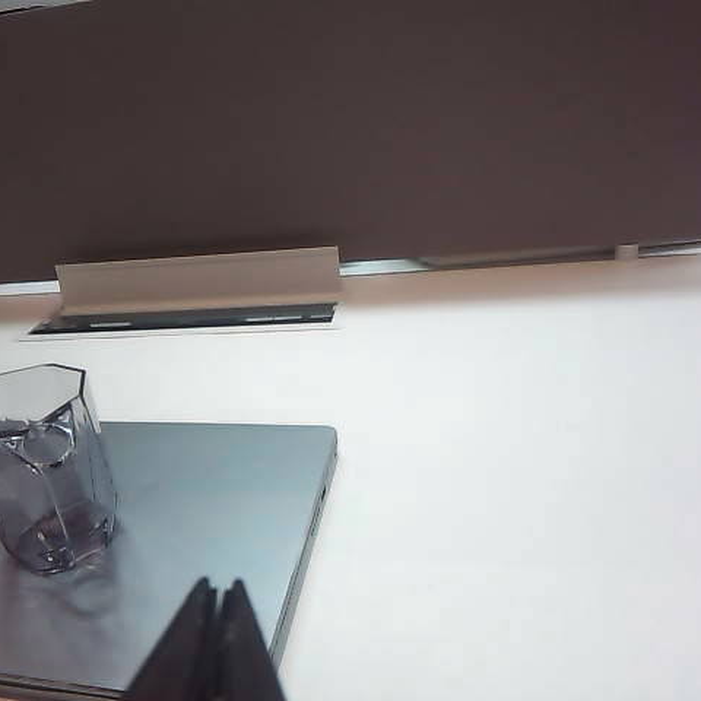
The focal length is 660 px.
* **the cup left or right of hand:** left
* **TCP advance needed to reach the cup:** 20.4 cm
